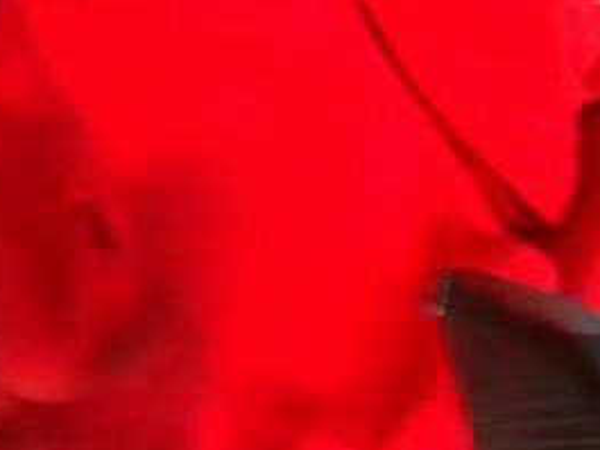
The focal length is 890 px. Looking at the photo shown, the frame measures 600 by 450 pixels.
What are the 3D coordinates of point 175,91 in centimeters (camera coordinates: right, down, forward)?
(-1.6, -1.7, 11.1)

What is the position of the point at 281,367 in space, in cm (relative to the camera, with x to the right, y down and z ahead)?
(-0.3, 1.9, 12.1)

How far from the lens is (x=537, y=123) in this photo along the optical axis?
201 millimetres

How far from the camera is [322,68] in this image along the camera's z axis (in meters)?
0.14

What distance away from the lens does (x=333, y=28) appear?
0.484 feet

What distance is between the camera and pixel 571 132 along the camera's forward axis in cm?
21.8

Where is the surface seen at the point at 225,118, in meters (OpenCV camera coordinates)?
(-0.010, -0.014, 0.120)

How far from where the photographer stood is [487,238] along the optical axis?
0.596ft

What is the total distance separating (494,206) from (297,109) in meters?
0.07

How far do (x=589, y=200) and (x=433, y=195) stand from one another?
0.07 meters

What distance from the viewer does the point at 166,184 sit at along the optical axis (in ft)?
0.35

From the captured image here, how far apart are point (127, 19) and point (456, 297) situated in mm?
50

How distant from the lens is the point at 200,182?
0.371 ft

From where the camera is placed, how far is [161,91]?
108 mm

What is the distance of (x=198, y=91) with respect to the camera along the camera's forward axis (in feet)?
0.38
